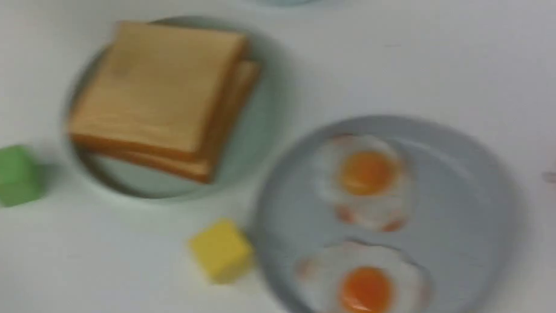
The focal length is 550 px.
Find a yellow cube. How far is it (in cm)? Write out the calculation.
Position in the image: (219, 246)
Opposite edges: (206, 228), (240, 276)
Apparent size = √((240 − 206)² + (276 − 228)²) = 59 px
Actual size ≈ 4.3 cm
Distance = focal length × actual size / apparent size = 550 × 4.3 / 59 = 40.1 cm
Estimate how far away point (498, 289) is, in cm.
39.0
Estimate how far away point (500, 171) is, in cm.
42.8
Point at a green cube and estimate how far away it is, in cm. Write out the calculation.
Position in the image: (13, 171)
Opposite edges: (4, 147), (19, 204)
Apparent size = √((19 − 4)² + (204 − 147)²) = 59 px
Actual size ≈ 4.7 cm
Distance = focal length × actual size / apparent size = 550 × 4.7 / 59 = 43.8 cm
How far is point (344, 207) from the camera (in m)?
0.423
